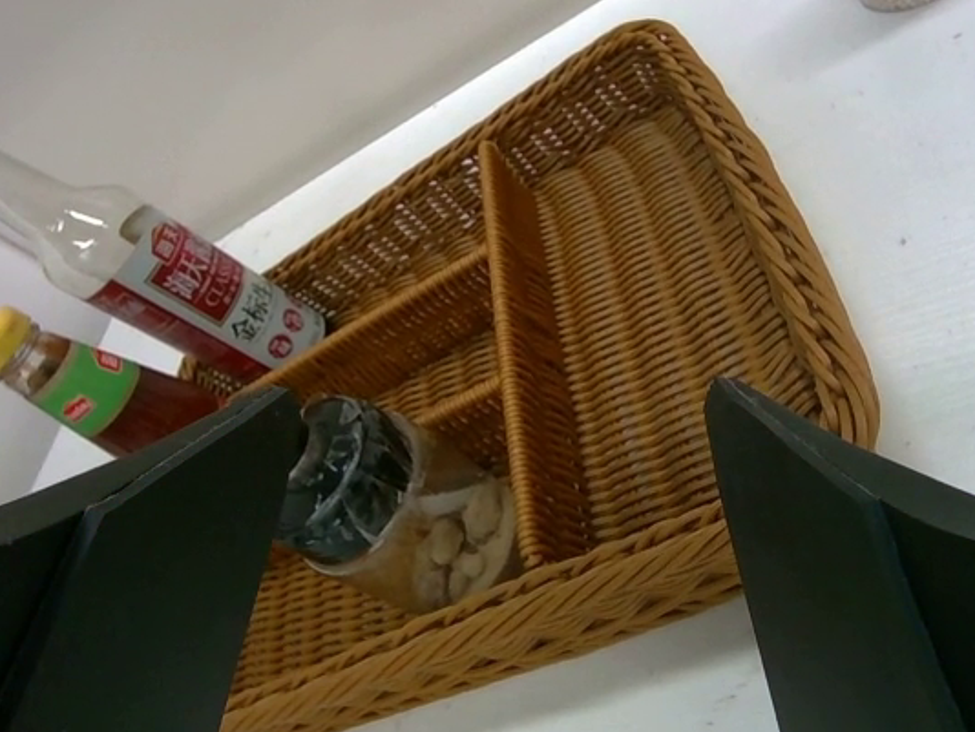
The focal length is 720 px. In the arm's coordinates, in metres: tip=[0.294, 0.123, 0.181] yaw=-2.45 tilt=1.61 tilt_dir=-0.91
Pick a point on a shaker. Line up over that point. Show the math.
Shaker: pixel (393, 501)
Where the gripper would land: (710, 556)
Gap right in the picture ≈ -0.096 m
Gap up in the picture ≈ 0.033 m
Picture right, in the arm's axes = (cos(yaw), sin(yaw)) = (cos(-2.45), sin(-2.45)) = (-0.770, -0.638)
Picture up, in the arm's axes = (-sin(yaw), cos(yaw)) = (0.638, -0.770)
Move = gap right * picture right + gap up * picture up = -0.096 * (-0.770, -0.638) + 0.033 * (0.638, -0.770) = (0.095, 0.036) m
New position = tip + move = (0.294, 0.123) + (0.095, 0.036) = (0.389, 0.159) m
Distance to move = sqrt(0.095^2 + 0.036^2) = 0.102 m
Lined up already (within 0.02 m)? 0.102 >= 0.02, so no
